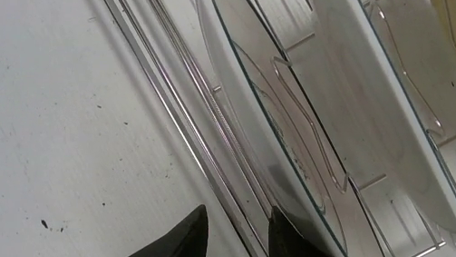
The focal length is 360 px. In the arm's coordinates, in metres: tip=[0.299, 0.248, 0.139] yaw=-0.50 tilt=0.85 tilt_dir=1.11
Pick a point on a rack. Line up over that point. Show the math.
Rack: at (250, 228)
Going straight down, the gripper lands at: (250, 190)
Error right in the image: about 0.000 m
Error up in the image: about -0.029 m
Image right, in the arm's axes = (cos(yaw), sin(yaw)) = (cos(-0.50), sin(-0.50)) = (0.878, -0.479)
Image up, in the arm's axes = (-sin(yaw), cos(yaw)) = (0.479, 0.878)
Move = error right * image right + error up * image up = 0.000 * (0.878, -0.479) + (-0.029) * (0.479, 0.878) = (-0.014, -0.025) m
New position = tip + move = (0.299, 0.248) + (-0.014, -0.025) = (0.285, 0.223) m
Distance to move = sqrt((-0.014)^2 + (-0.025)^2) = 0.029 m
Lined up already (within 0.02 m)? 0.029 >= 0.02, so no
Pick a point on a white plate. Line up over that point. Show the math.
White plate: at (372, 74)
Going straight down, the gripper lands at: (250, 190)
Error right in the image: about 0.041 m
Error up in the image: about 0.048 m
Image right, in the arm's axes = (cos(yaw), sin(yaw)) = (cos(-0.50), sin(-0.50)) = (0.878, -0.479)
Image up, in the arm's axes = (-sin(yaw), cos(yaw)) = (0.479, 0.878)
Move = error right * image right + error up * image up = 0.041 * (0.878, -0.479) + 0.048 * (0.479, 0.878) = (0.059, 0.023) m
New position = tip + move = (0.299, 0.248) + (0.059, 0.023) = (0.358, 0.271) m
Distance to move = sqrt(0.059^2 + 0.023^2) = 0.063 m
Lined up already (within 0.02 m)? 0.063 >= 0.02, so no
